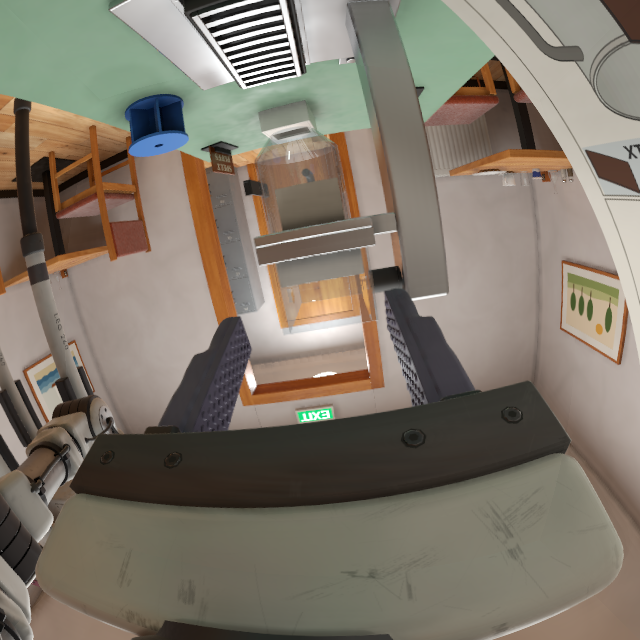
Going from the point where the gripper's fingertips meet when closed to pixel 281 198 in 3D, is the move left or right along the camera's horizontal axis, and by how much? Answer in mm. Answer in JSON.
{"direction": "left", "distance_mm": 20}

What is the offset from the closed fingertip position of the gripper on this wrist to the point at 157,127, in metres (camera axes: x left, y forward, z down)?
(0.154, 0.096, -0.186)

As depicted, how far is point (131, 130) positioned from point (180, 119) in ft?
0.167

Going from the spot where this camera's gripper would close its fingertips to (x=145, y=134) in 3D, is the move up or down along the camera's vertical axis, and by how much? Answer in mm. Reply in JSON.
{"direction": "up", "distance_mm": 184}

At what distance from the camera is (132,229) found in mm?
1764

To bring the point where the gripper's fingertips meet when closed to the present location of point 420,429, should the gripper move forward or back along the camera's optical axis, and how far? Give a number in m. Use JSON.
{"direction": "back", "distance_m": 0.095}

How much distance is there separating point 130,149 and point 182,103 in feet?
0.240

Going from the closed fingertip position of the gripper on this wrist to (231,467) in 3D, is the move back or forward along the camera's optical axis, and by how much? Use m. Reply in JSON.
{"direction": "back", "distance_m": 0.095}

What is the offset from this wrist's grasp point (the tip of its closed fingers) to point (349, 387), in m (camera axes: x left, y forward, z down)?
(-0.227, 2.279, 0.512)

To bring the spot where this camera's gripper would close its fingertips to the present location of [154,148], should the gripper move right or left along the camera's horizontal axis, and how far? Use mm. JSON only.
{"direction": "left", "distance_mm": 168}

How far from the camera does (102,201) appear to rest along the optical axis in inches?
57.95

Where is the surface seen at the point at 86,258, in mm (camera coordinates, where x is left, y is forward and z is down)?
(1704, 1924, -449)

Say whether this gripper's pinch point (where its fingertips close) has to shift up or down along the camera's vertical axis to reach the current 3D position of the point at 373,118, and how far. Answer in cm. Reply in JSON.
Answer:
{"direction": "up", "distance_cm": 13.0}

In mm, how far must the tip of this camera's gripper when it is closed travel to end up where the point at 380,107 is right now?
136

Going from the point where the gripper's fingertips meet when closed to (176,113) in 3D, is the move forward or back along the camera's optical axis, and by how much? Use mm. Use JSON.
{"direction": "forward", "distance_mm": 107}

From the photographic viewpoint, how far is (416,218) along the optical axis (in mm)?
187

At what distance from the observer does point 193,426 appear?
0.292ft

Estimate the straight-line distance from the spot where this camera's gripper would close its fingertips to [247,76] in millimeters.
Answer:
210

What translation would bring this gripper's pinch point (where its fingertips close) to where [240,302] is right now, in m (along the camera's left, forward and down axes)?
(0.941, 3.630, -0.208)

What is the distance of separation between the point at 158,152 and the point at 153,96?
2.77 inches
